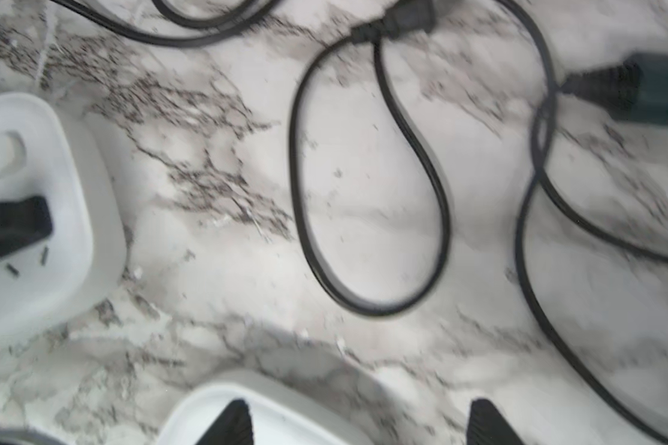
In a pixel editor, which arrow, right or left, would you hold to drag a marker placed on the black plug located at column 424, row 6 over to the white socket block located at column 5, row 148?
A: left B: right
A
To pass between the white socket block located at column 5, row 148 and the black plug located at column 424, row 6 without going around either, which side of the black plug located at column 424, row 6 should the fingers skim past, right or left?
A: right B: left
B
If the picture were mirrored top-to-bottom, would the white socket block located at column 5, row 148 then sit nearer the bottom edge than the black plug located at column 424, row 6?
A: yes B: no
B
